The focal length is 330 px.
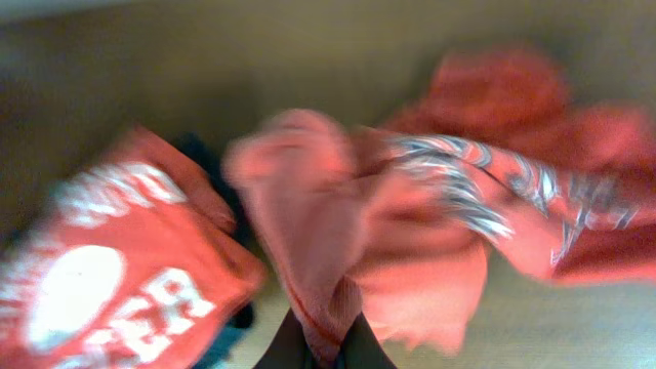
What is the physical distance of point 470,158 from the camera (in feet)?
0.96

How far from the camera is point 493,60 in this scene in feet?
1.21

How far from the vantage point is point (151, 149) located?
0.30 metres

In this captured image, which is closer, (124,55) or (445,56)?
(445,56)

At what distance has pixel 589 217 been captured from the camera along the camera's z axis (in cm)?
29.2

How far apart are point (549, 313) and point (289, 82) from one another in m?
0.38

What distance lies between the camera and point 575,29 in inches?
14.36

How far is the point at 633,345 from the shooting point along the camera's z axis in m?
0.32

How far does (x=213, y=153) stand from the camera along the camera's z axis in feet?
1.34

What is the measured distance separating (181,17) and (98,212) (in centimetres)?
28.7

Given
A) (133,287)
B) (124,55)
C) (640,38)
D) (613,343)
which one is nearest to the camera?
(133,287)

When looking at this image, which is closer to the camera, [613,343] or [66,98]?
[613,343]

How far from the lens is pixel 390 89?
388 mm

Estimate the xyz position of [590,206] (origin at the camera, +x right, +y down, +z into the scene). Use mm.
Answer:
(233, 19, 292)

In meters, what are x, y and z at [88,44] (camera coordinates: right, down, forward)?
(-0.332, -0.195, 0.456)

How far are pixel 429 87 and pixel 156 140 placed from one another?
11.63 inches

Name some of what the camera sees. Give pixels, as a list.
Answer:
- fabric (306, 205)

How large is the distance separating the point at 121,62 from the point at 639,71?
2.029 feet
